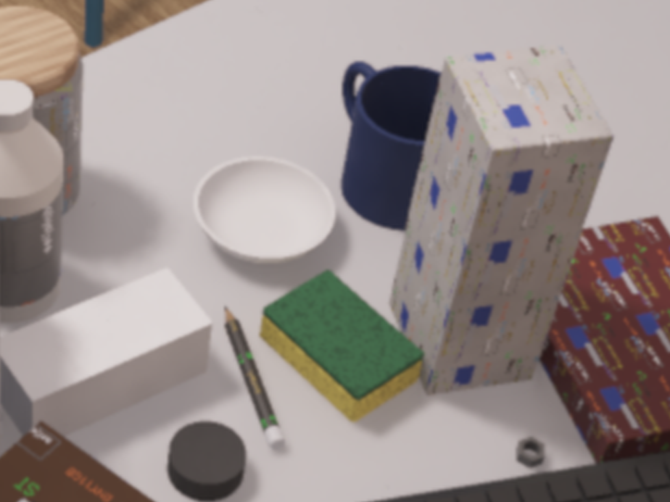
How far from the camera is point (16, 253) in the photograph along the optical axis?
1.010 metres

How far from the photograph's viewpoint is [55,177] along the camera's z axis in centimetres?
99.1

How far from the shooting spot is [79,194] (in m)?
1.140

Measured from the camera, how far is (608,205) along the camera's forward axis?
1200 mm

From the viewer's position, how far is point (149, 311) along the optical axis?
101.4cm

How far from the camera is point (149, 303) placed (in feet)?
3.343

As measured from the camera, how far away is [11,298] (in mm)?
1038

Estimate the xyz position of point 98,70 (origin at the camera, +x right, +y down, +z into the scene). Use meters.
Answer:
(-0.172, -0.132, 1.230)

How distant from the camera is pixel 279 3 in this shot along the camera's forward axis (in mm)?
1311

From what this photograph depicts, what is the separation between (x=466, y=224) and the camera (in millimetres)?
958
